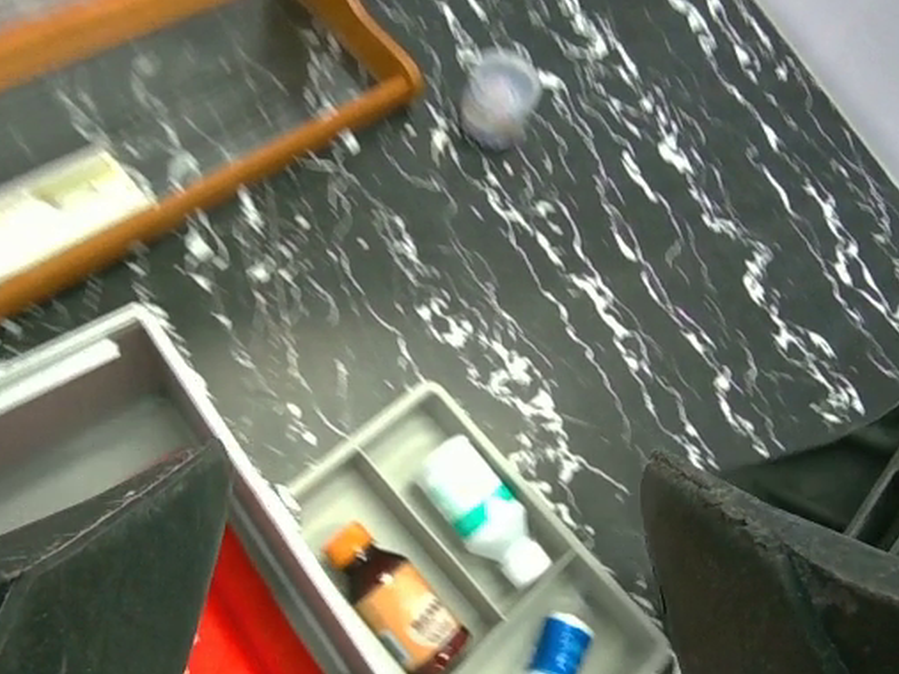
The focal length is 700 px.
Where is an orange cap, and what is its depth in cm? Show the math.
Pixel: (351, 541)
Edges: (330, 560), (364, 529)
Size in pixels = sqrt((364 - 330)**2 + (560 - 529)**2) = 46 px
True size ~ 2.7 cm
Distance = focal length * true size / size in pixels = 700 * 2.7 / 46 = 41.1 cm
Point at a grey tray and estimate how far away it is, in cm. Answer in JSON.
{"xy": [364, 481], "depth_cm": 46.2}
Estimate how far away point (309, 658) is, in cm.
39.5
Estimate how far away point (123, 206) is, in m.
0.466
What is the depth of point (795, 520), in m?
0.097
